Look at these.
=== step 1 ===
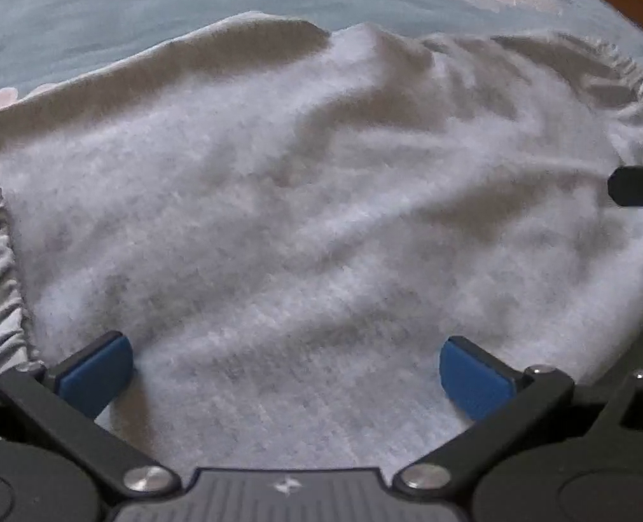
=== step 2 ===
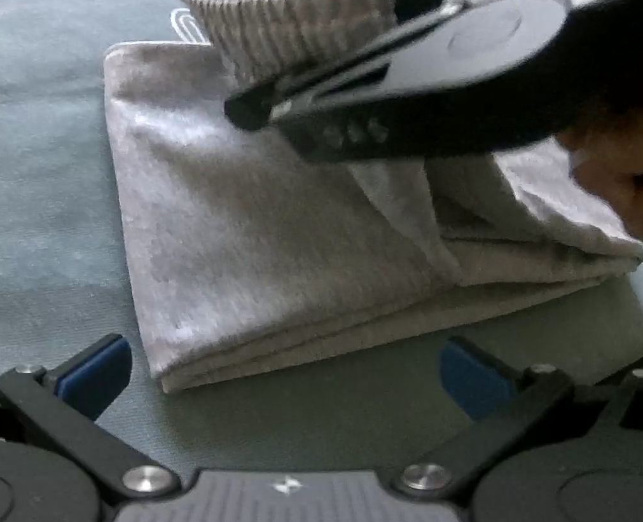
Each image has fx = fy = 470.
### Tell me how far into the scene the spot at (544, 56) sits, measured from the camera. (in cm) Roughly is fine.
8 cm

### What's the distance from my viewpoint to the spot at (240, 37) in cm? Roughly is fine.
15 cm

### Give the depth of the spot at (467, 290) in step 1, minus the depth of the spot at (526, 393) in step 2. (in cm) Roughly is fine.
9 cm

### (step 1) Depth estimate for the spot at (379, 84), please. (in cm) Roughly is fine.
24 cm

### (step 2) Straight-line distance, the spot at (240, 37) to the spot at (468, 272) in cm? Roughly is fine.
16 cm

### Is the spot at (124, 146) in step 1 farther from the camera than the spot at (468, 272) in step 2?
no

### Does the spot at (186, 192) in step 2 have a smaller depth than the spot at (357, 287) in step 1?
no

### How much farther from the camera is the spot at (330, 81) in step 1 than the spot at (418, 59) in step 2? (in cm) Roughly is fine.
14 cm

